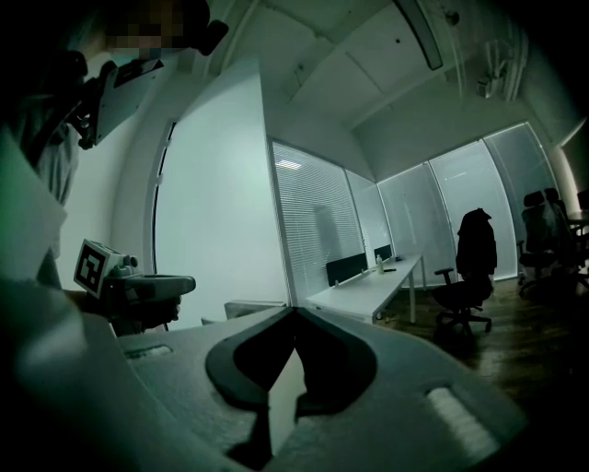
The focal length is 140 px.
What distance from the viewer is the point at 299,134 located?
59.03 inches

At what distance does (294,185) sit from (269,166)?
298mm

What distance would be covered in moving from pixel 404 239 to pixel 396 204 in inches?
27.94

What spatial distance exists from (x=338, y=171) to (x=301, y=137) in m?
0.697

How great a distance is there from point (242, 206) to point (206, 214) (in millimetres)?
256

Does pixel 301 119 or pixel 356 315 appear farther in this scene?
pixel 301 119

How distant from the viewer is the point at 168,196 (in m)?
0.675

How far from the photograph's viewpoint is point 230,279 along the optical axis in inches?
32.38

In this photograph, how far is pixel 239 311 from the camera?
0.252 metres

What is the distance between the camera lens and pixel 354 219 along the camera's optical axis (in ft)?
5.902

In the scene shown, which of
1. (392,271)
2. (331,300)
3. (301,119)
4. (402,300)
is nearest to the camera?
(331,300)

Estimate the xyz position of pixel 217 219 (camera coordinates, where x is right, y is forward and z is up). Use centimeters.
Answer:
(-51.2, 84.1, 10.0)

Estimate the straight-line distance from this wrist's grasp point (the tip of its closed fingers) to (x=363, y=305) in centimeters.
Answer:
85.2

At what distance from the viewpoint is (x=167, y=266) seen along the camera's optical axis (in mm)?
623

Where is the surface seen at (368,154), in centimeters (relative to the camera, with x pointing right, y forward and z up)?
(162.1, 258.2, 177.6)

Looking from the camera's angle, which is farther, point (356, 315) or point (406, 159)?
point (406, 159)

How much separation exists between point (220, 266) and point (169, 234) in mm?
371

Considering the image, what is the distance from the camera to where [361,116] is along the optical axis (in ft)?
7.526

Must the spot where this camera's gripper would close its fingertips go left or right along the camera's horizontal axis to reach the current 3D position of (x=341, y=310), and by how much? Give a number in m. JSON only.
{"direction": "right", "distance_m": 0.300}

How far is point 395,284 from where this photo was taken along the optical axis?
0.917 metres

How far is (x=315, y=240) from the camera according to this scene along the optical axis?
1.311 metres

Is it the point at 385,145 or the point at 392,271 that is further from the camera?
the point at 385,145

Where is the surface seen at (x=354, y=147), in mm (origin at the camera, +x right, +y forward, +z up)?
(1221, 2417, 1798)

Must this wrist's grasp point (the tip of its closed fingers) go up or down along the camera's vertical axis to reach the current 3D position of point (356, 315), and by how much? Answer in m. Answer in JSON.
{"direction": "down", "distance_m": 0.405}

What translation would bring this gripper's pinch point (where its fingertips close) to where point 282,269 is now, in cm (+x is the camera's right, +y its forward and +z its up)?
(-9.4, 94.5, -21.7)

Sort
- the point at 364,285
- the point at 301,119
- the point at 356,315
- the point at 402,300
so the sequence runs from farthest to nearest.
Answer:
1. the point at 402,300
2. the point at 301,119
3. the point at 364,285
4. the point at 356,315

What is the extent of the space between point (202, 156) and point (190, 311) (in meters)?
1.051
